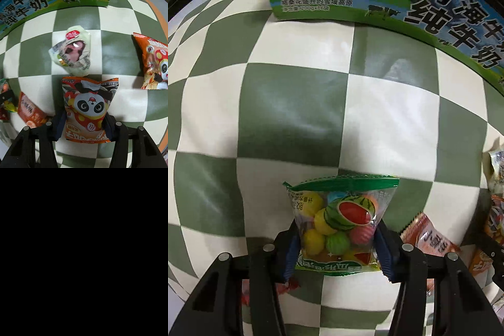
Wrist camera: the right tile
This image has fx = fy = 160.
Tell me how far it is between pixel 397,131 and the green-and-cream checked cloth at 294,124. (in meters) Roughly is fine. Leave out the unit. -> 0.08
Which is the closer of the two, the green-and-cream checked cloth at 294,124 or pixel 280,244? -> pixel 280,244
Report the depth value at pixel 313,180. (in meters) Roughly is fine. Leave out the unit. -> 0.09
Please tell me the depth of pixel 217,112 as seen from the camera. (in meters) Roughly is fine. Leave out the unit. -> 0.10
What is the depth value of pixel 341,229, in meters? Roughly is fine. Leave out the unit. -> 0.08
